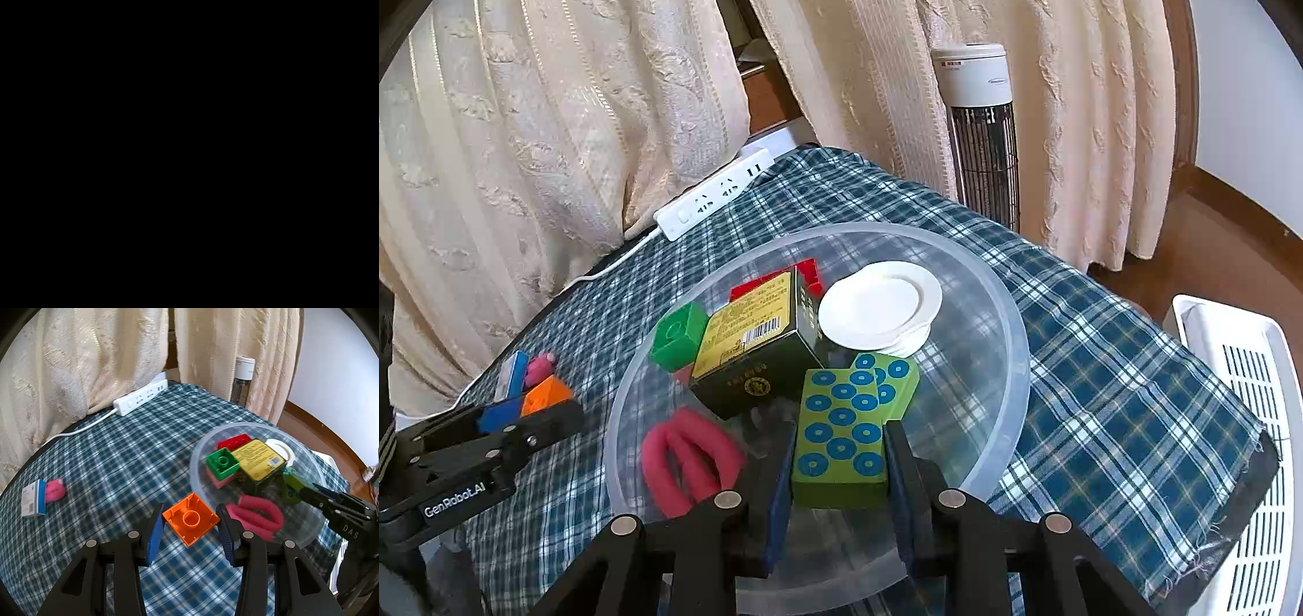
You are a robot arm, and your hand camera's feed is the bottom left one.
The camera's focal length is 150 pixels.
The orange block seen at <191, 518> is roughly 31 mm across.
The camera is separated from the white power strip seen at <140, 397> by 351 mm.
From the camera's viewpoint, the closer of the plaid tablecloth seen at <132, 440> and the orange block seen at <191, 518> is the orange block.
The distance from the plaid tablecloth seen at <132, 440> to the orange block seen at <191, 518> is 223 mm.
